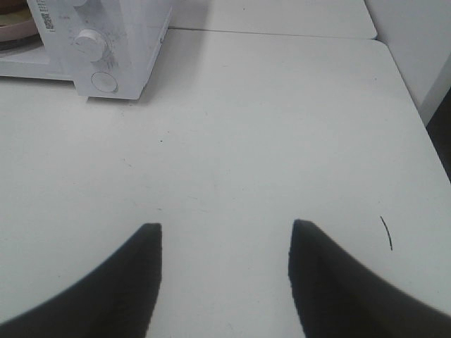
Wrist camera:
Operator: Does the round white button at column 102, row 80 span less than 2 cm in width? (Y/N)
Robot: N
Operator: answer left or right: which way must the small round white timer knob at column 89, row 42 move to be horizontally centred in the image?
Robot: right
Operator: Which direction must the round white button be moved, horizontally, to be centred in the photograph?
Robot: right
